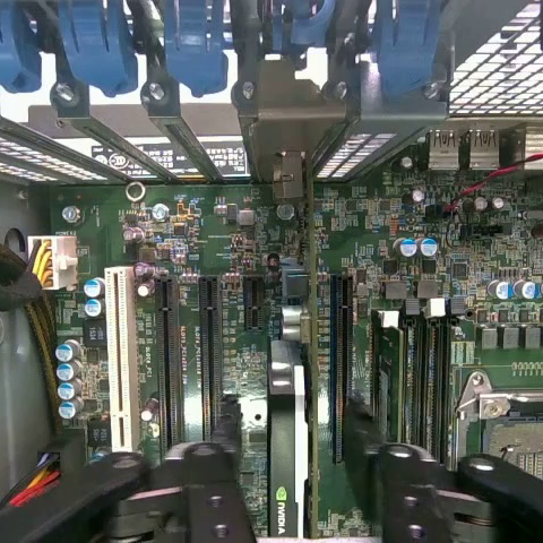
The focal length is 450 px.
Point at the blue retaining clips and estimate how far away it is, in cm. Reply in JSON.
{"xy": [92, 45], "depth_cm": 8.4}
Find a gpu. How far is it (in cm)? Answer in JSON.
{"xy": [289, 453], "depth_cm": 14.1}
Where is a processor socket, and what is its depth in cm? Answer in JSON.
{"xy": [533, 436], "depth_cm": 21.7}
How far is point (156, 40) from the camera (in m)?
0.092
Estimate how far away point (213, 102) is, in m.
0.100
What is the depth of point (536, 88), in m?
0.141
